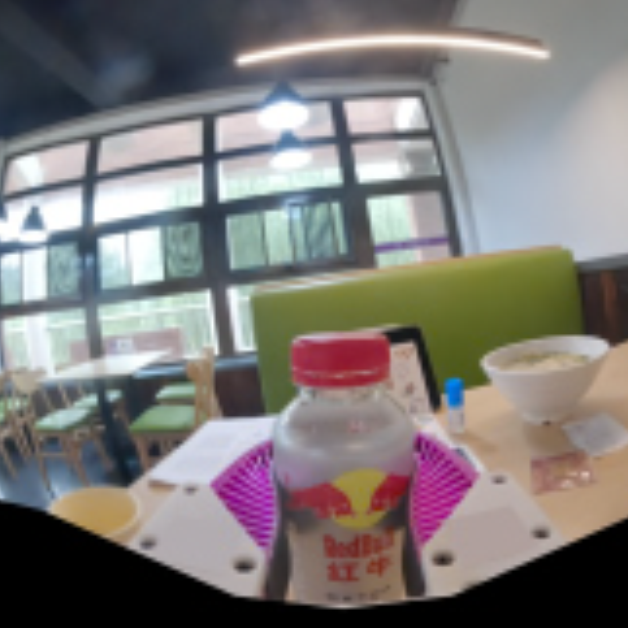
- How far into the scene is the yellow cup, counting from the camera? Don't guess: give N/A if it isn't shown.
- approximately 23 cm
- The point at x=356, y=9 to the point at x=68, y=235, how far?
- approximately 332 cm
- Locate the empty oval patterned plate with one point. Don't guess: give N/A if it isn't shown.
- N/A
